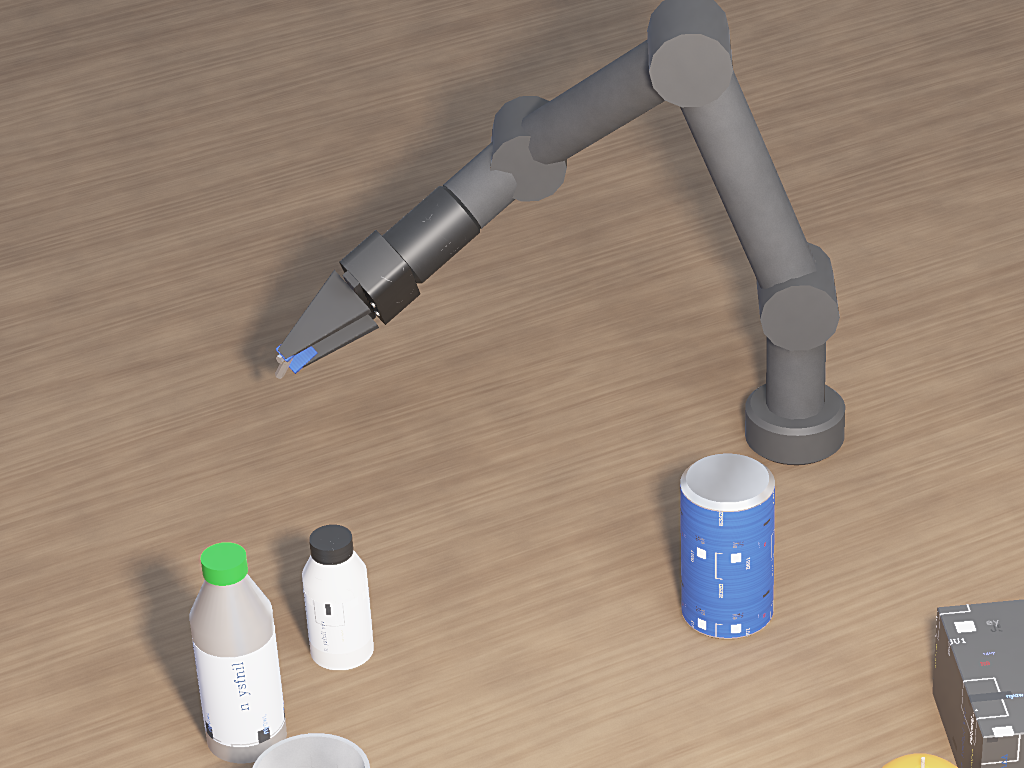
Looking through the camera, the can @ x=727, y=546 is about 6.2 feet away.
The surface at x=640, y=453 appears at a camera distance of 7.0 feet.
The extra depth of the surface at x=774, y=159 over the bottle @ x=236, y=658 is 2.3 feet.
From the viewpoint of this photo, the surface at x=1013, y=326 is 7.5 feet away.
The surface at x=714, y=81 sits 6.4 feet from the camera.
From the lens, the surface at x=950, y=610 is about 6.1 feet away.
The surface at x=511, y=130 appears at a camera distance of 6.9 feet.
